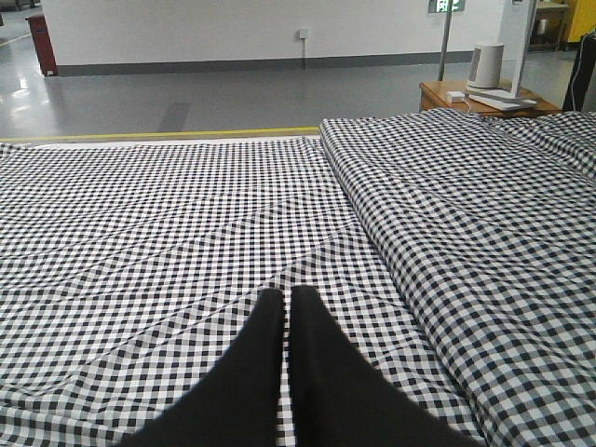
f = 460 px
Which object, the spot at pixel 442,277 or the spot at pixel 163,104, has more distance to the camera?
spot at pixel 163,104

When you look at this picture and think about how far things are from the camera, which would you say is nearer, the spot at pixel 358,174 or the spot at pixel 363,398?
spot at pixel 363,398

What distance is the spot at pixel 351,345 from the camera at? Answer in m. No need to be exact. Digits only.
0.09

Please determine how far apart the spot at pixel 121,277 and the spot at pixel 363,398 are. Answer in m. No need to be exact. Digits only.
0.87

